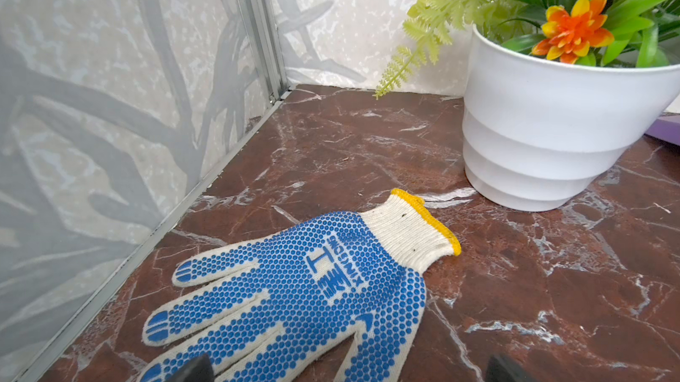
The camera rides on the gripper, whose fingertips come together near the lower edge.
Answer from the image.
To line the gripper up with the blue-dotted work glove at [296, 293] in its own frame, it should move 3.6 centimeters left and 4.8 centimeters down.
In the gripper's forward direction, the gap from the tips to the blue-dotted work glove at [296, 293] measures 8.8 centimeters.
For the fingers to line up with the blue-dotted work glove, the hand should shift 3.6 centimeters left.
